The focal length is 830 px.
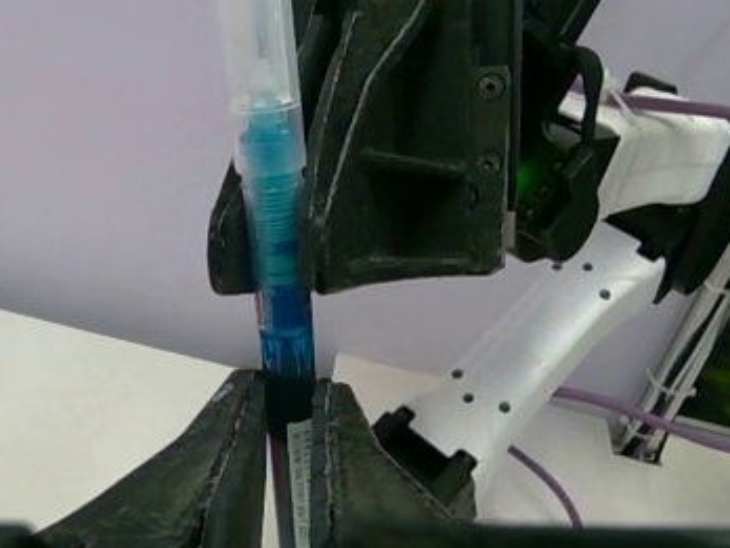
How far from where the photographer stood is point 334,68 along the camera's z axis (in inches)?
6.31

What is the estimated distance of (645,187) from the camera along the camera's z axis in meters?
0.446

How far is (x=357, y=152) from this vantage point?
155 millimetres

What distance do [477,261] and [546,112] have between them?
14.0 cm

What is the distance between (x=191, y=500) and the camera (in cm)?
8.7

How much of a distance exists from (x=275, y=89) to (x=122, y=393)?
613mm

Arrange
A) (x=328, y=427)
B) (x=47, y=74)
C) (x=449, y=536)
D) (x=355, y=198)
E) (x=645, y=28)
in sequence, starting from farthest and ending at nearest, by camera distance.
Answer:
1. (x=47, y=74)
2. (x=645, y=28)
3. (x=355, y=198)
4. (x=328, y=427)
5. (x=449, y=536)

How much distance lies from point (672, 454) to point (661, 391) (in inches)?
3.50

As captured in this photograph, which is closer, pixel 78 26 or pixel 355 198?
pixel 355 198

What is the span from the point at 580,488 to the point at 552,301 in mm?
280

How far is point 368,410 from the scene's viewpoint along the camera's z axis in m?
0.742

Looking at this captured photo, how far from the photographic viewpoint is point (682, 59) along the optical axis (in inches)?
25.51

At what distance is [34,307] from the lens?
0.793 m

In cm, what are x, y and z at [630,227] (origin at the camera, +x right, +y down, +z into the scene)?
(16.6, -2.9, 52.9)

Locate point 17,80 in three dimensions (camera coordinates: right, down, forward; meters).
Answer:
(-0.296, -0.164, 0.691)

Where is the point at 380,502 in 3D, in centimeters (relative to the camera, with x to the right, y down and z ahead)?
(0.2, 2.5, 8.8)

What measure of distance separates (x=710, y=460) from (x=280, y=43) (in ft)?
2.662

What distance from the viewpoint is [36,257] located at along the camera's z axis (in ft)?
2.517

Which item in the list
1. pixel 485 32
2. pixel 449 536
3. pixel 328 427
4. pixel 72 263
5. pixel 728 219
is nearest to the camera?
pixel 449 536

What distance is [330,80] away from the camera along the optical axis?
0.520 feet

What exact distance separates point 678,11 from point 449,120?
1.689ft

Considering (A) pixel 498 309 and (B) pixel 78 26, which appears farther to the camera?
(A) pixel 498 309

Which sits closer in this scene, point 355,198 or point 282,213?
point 282,213
